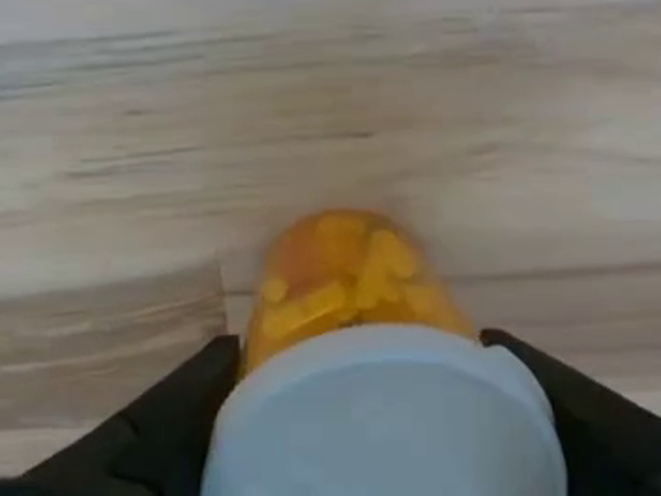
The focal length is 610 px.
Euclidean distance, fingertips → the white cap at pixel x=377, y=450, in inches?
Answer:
1.5 in
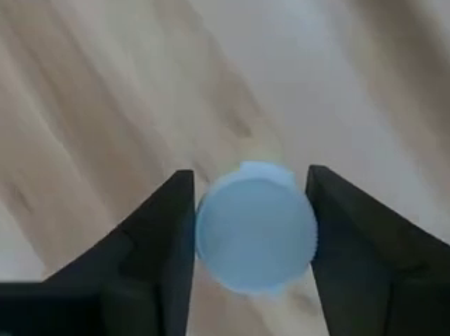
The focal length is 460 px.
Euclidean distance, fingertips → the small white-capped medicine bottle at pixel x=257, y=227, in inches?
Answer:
0.7 in
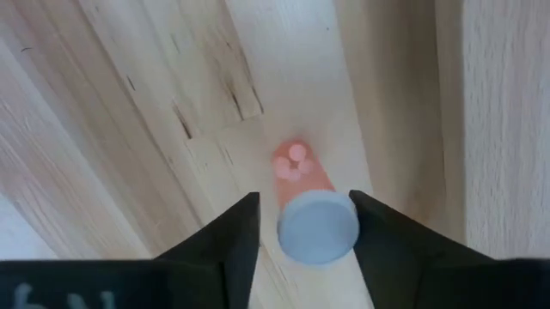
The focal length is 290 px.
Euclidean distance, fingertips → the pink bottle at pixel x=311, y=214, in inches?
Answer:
0.8 in
